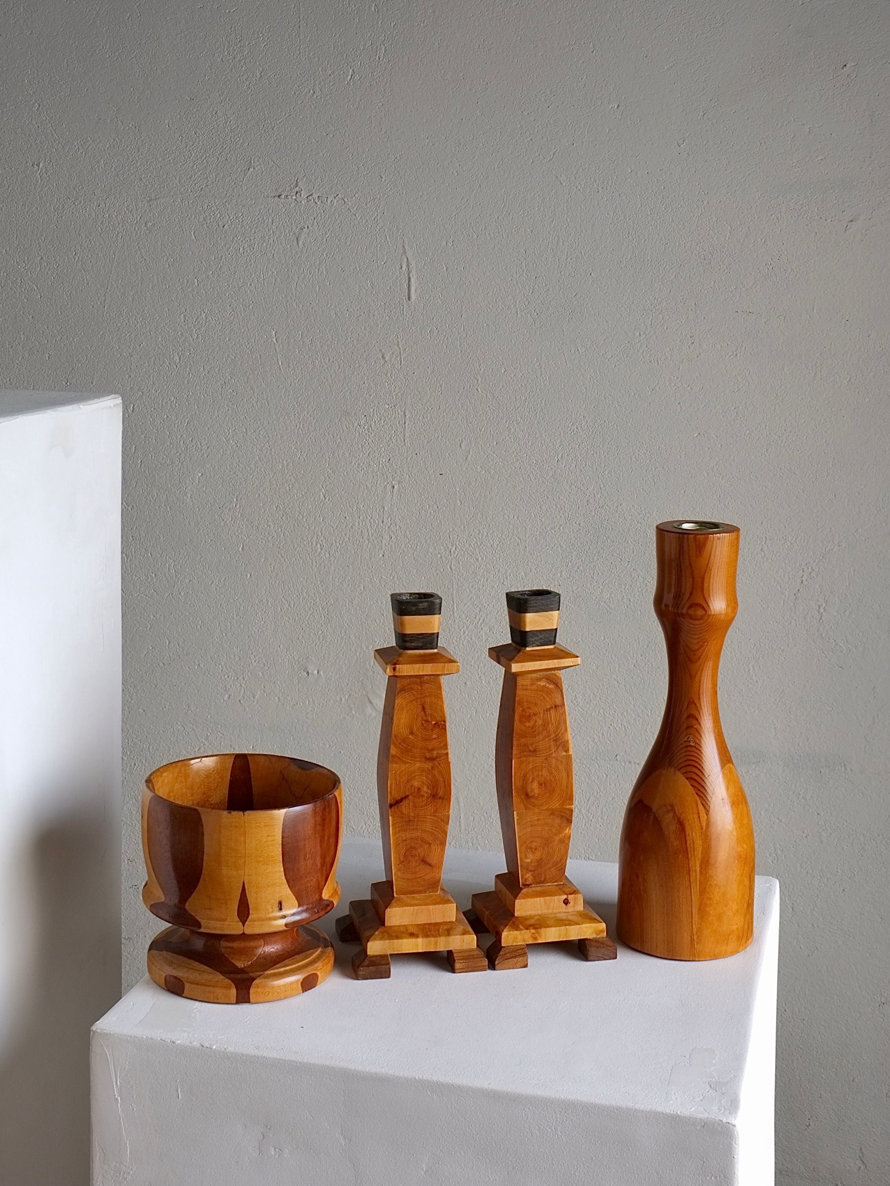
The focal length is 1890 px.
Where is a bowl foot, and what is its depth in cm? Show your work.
Position in the image: (238, 964)
Opposite edges: (148, 967), (331, 962)
Apparent size = √((331 - 148)² + (967 - 962)²) = 183 px
Physical size ≈ 10.2 cm
Depth = focal length × physical size / apparent size = 1890 × 10.2 / 183 = 105.3 cm
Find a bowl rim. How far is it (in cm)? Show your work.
Position in the image: (249, 754)
Opposite edges: (145, 778), (342, 783)
Apparent size = √((342 - 145)² + (783 - 778)²) = 197 px
Physical size ≈ 11.6 cm
Depth = focal length × physical size / apparent size = 1890 × 11.6 / 197 = 111.3 cm
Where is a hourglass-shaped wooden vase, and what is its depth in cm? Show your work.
Position in the image: (688, 773)
Opposite edges: (685, 958), (696, 524)
Apparent size = √((696 - 685)² + (958 - 524)²) = 434 px
Physical size ≈ 25.0 cm
Depth = focal length × physical size / apparent size = 1890 × 25.0 / 434 = 108.9 cm
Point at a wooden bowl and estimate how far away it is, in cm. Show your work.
Position in the image: (240, 874)
Opposite edges: (235, 1002), (247, 753)
Apparent size = √((247 - 235)² + (1002 - 753)²) = 249 px
Physical size ≈ 13.8 cm
Depth = focal length × physical size / apparent size = 1890 × 13.8 / 249 = 104.7 cm
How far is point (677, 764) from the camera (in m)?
1.091
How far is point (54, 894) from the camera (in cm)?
116.1
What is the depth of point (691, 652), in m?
1.084
